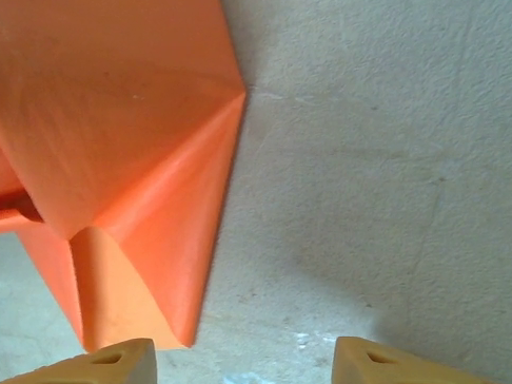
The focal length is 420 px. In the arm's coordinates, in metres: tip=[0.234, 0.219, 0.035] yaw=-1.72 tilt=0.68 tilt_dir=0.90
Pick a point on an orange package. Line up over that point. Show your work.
Orange package: at (141, 57)
Where the gripper would land: (296, 321)
Offset right in the picture ≈ -0.019 m
Offset up in the picture ≈ 0.066 m
Picture right, in the arm's axes = (cos(yaw), sin(yaw)) = (cos(-1.72), sin(-1.72)) = (-0.149, -0.989)
Picture up, in the arm's axes = (-sin(yaw), cos(yaw)) = (0.989, -0.149)
Move = offset right × picture right + offset up × picture up = -0.019 × (-0.149, -0.989) + 0.066 × (0.989, -0.149) = (0.068, 0.009) m
Target = tip + move = (0.234, 0.219) + (0.068, 0.009) = (0.302, 0.228) m
Distance to move = √(0.068² + 0.009²) = 0.069 m
Lined up to begin with (within 0.02 m)? 0.069 ≥ 0.02, so no
